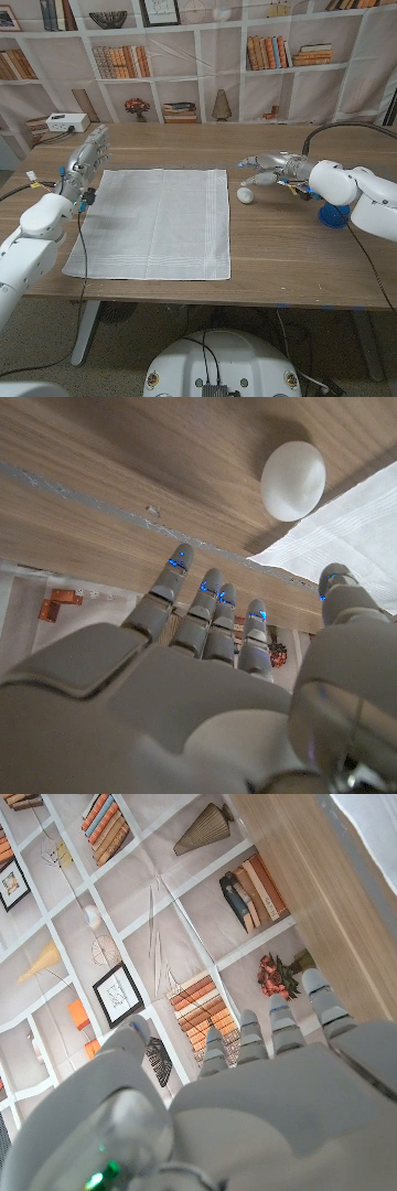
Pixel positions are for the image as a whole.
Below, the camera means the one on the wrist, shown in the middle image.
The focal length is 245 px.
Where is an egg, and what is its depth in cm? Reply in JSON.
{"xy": [293, 479], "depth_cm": 15.3}
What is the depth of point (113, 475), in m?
0.205
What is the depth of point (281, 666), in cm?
70.0
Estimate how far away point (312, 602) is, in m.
0.498
